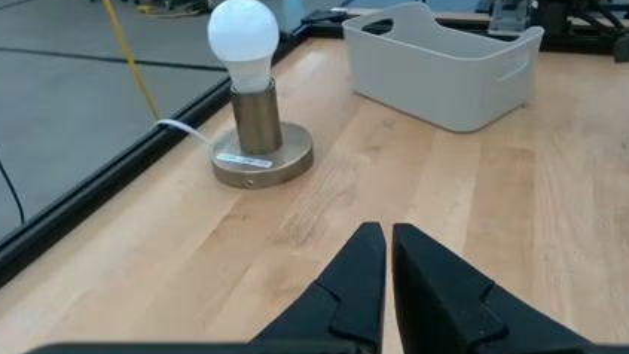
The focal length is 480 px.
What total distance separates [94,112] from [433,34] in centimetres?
232.2

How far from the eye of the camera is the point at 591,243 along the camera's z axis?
343mm

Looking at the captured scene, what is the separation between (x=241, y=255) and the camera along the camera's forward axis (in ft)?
1.210

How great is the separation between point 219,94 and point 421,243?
52.0 centimetres

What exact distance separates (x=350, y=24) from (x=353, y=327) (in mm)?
548

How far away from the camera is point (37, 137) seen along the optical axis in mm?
2347

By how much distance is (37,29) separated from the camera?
3998mm

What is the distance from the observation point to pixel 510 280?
12.71 inches

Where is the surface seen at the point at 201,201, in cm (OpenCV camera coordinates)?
(-9.8, 2.1, 43.0)

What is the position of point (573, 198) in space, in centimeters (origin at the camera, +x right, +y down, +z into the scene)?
(21.4, 1.8, 38.7)

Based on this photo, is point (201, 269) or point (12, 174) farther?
point (12, 174)

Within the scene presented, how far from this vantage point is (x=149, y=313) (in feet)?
1.084

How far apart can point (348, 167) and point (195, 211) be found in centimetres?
14.4

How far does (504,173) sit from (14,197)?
1.986 metres

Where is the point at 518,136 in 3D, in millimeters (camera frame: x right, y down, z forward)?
(208, -42, 478)

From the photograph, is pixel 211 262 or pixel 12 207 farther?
pixel 12 207

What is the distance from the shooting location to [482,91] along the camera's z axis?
461 mm

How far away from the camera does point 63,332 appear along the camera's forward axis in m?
0.323

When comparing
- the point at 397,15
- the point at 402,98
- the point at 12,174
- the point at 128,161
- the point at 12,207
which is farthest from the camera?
the point at 12,174

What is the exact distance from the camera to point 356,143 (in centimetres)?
49.0

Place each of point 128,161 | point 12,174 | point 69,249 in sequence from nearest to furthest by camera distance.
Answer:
point 69,249 → point 128,161 → point 12,174

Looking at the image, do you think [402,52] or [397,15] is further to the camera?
[397,15]
